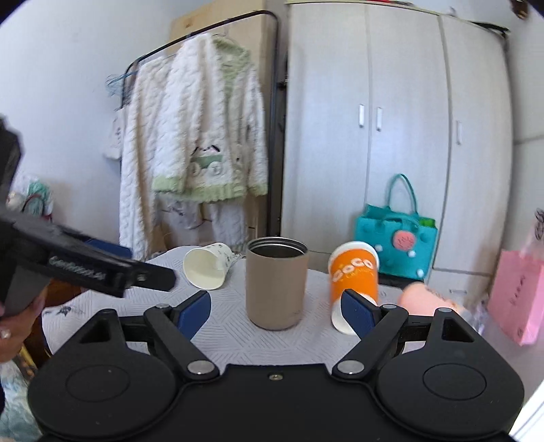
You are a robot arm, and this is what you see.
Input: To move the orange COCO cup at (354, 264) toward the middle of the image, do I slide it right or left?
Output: Left
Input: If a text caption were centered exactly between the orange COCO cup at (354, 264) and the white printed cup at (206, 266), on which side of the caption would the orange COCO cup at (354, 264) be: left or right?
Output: Right
